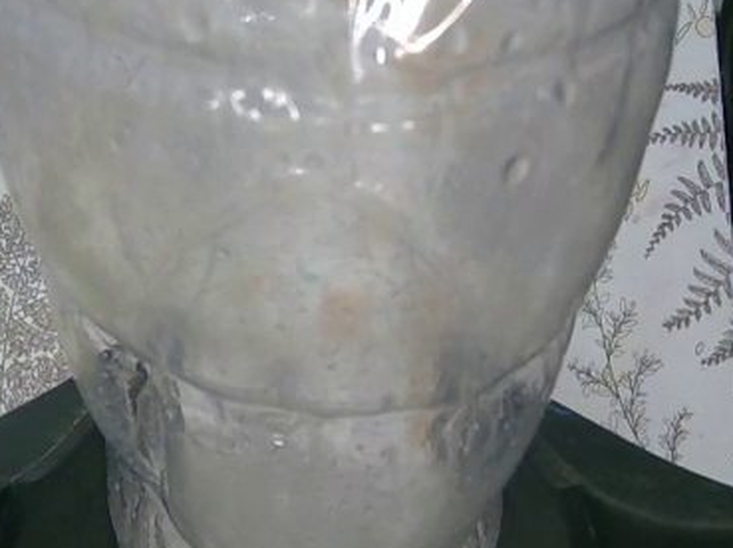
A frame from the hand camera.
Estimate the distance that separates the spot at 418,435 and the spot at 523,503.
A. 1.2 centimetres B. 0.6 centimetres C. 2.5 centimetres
C.
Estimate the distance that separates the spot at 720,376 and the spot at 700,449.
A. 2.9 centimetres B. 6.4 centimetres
A.
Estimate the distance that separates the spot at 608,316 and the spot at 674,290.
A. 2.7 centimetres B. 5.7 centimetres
A.
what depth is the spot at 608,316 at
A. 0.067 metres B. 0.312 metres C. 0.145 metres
B.
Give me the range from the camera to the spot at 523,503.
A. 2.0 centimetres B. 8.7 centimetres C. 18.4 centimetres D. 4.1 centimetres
B.
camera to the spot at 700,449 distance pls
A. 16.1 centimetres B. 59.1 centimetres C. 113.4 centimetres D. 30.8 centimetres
D.
